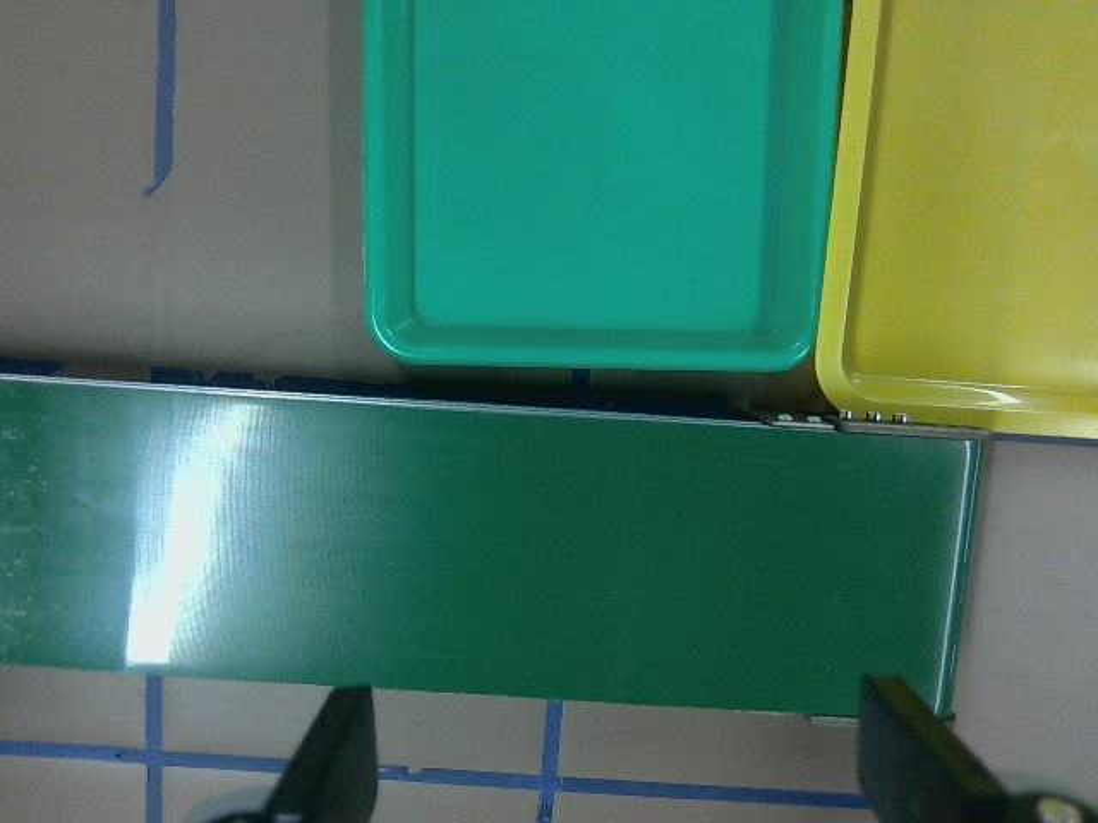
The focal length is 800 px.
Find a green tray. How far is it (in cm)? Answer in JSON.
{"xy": [601, 175], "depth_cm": 45.1}
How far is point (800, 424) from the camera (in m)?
0.401
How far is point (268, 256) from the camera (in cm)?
45.8
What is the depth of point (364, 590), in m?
0.414
